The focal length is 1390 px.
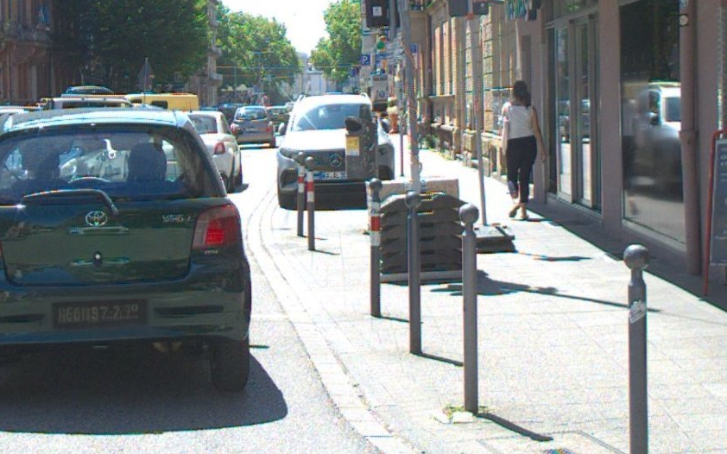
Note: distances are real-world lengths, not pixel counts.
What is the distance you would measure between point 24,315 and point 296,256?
7.33m

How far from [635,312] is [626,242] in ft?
12.8

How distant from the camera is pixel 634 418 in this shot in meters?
6.82

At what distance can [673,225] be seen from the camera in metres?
10.7

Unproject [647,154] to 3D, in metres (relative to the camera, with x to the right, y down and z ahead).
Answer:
(2.33, -0.58, 11.75)

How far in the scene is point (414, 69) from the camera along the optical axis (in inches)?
1624

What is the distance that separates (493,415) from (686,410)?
91cm

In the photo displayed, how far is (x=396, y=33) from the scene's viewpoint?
45.4 metres

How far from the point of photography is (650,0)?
11.6 meters

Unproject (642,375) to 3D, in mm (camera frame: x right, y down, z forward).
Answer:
(1477, 741, 7707)

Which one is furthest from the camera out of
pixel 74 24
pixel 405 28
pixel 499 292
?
pixel 74 24

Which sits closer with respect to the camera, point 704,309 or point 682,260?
point 704,309

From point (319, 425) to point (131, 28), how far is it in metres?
73.0

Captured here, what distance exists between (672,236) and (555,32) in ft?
21.4

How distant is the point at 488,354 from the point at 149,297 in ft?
7.69

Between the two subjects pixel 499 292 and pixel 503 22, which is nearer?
pixel 499 292

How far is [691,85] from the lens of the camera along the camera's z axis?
36.3 ft

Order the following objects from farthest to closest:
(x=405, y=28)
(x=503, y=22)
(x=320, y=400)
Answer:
(x=405, y=28) → (x=503, y=22) → (x=320, y=400)

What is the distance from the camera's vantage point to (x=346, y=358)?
337 inches

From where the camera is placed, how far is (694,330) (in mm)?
8775

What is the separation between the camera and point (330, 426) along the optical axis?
6.89 meters

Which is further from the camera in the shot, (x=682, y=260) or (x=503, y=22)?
(x=503, y=22)

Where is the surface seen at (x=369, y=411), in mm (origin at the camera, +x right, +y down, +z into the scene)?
(25, 885, 7213)
